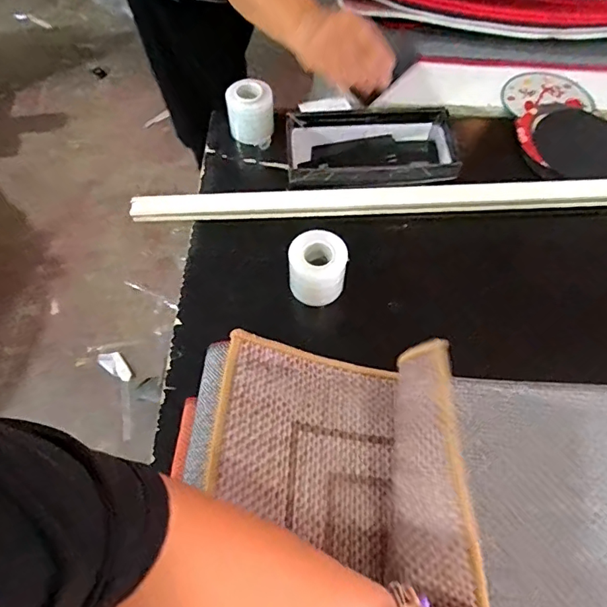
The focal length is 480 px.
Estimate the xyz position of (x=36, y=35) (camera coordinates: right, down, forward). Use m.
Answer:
(-1.135, -1.140, 2.072)

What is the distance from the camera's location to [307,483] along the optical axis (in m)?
0.411

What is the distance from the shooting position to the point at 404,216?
0.636 meters

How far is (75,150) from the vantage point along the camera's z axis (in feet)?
5.787

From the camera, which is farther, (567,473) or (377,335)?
(377,335)

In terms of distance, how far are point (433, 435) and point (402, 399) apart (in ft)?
0.156

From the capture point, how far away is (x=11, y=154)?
1.683 m

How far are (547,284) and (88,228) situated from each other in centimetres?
138.7

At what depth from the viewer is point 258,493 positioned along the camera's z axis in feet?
1.268

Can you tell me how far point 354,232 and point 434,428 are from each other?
0.325 meters

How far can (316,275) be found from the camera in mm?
534

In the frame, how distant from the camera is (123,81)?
6.373 ft

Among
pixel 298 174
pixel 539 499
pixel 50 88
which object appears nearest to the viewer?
pixel 539 499

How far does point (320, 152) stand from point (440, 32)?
1.091ft

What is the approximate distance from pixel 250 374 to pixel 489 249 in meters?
0.364

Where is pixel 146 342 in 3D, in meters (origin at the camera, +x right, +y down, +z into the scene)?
(-0.443, 0.110, 1.364)

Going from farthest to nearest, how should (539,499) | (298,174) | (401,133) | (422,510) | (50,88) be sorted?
1. (50,88)
2. (401,133)
3. (298,174)
4. (539,499)
5. (422,510)

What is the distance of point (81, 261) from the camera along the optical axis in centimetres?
149.8

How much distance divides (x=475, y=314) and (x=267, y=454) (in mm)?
359

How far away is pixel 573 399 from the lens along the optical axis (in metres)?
0.480

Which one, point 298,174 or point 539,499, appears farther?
point 298,174

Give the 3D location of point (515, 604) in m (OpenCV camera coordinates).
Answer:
(0.175, 0.248, 0.397)

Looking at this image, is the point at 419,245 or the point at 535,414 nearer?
the point at 535,414
